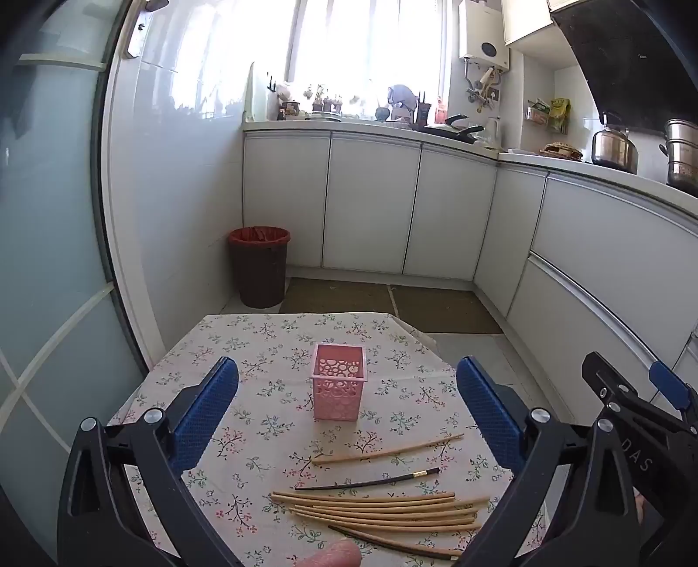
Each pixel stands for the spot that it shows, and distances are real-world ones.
- dist point 297,336 to point 234,320: 16.1 cm
- closer: point 149,246 or point 461,252: Point 149,246
- depth margin point 501,206 over point 297,336: 52.6 cm
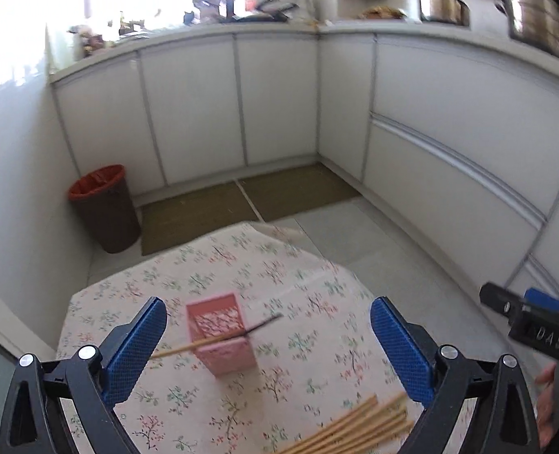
- dist point 69,213 to point 360,148: 122.2 cm
- closer: point 338,324 or point 264,136: Point 338,324
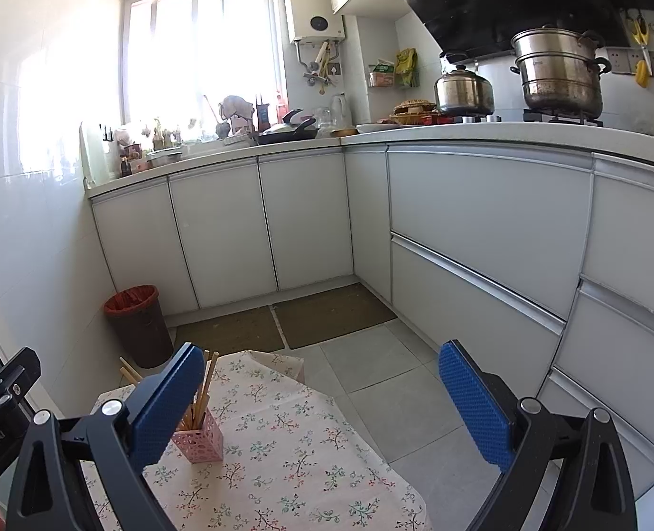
- dist point 283,167 to point 210,254: 51.0 cm
- closer: point 209,88 or point 283,167: Point 283,167
